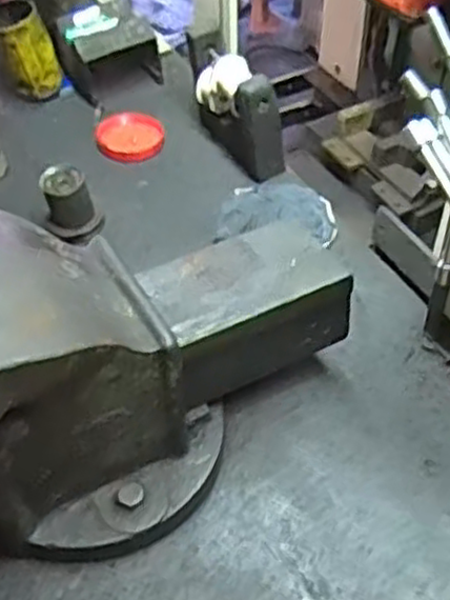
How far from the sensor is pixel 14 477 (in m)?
0.609

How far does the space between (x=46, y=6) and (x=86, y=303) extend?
2.231ft

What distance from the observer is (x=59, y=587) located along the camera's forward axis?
65.6cm

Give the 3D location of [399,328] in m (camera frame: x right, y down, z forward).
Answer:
(0.197, 0.033, 0.853)

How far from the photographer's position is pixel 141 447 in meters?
0.671

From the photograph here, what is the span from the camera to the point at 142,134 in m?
1.095

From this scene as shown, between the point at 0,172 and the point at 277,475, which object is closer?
the point at 277,475

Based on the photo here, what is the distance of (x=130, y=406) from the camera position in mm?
628

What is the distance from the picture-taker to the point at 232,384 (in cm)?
73.9

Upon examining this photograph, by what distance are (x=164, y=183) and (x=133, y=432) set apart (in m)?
0.480

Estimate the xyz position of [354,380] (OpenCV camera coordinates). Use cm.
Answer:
(14.1, 8.7, 81.6)

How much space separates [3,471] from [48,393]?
75mm

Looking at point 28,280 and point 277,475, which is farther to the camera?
point 277,475

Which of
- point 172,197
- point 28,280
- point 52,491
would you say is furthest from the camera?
point 172,197

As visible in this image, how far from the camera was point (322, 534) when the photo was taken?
27.04 inches

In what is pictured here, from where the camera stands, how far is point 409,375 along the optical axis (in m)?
0.814

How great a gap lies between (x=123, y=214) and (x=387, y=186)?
1.550 ft

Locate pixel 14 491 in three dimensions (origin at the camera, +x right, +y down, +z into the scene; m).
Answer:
(-0.166, 0.151, 0.602)

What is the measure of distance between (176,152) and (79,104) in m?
0.182

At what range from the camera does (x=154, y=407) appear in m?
0.638

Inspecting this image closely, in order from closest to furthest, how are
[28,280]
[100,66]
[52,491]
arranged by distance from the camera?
[28,280] < [52,491] < [100,66]

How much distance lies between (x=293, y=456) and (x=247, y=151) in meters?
0.438

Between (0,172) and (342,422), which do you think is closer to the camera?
(342,422)
